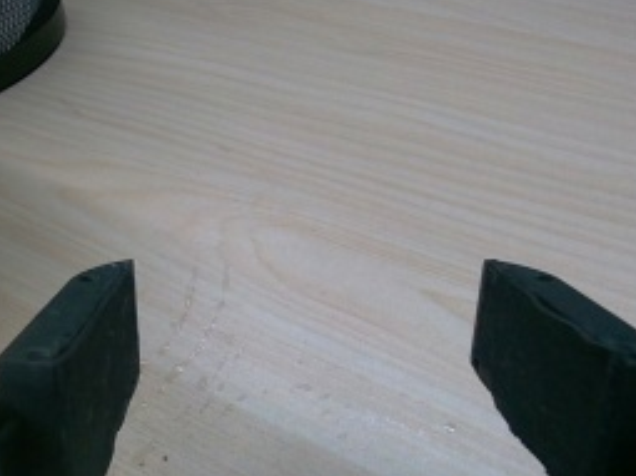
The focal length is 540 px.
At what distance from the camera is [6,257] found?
0.652 ft

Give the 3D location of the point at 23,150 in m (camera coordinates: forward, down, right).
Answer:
(0.245, -0.042, -0.140)

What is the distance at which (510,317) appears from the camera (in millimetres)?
92

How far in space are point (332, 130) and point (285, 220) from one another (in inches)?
2.64

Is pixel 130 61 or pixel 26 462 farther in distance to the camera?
pixel 130 61

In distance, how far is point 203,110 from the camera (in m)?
0.273

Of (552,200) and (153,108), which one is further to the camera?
(153,108)

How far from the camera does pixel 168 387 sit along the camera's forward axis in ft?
0.544

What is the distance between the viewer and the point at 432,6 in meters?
0.370

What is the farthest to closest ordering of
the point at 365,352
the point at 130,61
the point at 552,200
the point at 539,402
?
the point at 130,61, the point at 552,200, the point at 365,352, the point at 539,402

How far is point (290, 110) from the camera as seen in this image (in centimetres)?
27.7

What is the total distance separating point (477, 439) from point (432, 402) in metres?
0.016

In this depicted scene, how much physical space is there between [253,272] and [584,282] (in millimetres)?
122

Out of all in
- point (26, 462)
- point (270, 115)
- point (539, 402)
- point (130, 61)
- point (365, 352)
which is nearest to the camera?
point (26, 462)

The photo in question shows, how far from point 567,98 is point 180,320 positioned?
23.2cm

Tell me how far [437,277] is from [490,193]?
0.187ft

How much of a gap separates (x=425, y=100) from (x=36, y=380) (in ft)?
0.856

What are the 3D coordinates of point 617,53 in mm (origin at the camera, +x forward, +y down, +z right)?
(335, -106, 171)

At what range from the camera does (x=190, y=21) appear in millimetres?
344

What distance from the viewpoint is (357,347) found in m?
0.182

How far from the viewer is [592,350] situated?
74 mm

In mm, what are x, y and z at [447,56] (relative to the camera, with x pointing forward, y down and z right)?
(324, -104, 73)

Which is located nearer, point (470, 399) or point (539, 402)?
point (539, 402)
